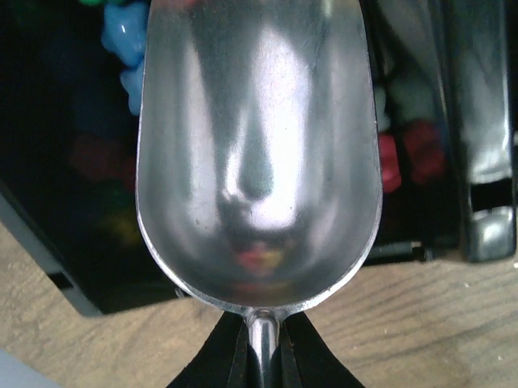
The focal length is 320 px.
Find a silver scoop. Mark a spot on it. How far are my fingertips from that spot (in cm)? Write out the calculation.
Where the fingertips would meet: at (264, 312), depth ≈ 9.5 cm
Silver scoop: at (260, 179), depth ≈ 9.2 cm
Forward = object depth - fingertip depth = 9.2 - 9.5 = -0.3 cm
Right of the fingertips ≈ -0.1 cm
Down from the fingertips ≈ -4.0 cm
Total distance = √(forward² + right² + down²) = √((-0.3)² + (-0.1)² + (-4.0)²) = 4.0 cm
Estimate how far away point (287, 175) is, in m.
0.092
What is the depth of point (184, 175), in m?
0.088
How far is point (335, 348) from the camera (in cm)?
20.8
